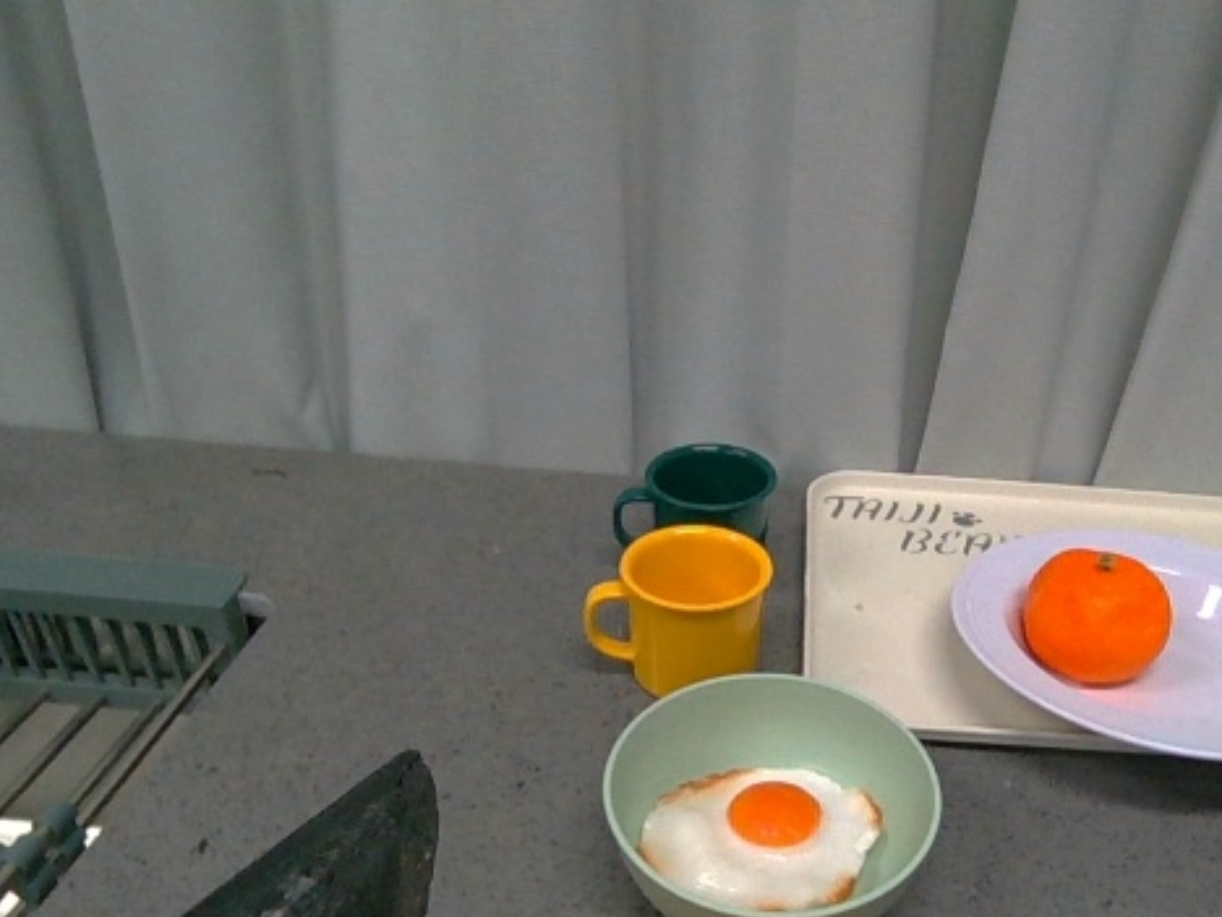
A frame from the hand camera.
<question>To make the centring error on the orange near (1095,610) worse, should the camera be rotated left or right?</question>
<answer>left</answer>
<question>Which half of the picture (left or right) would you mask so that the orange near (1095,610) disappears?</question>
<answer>right</answer>
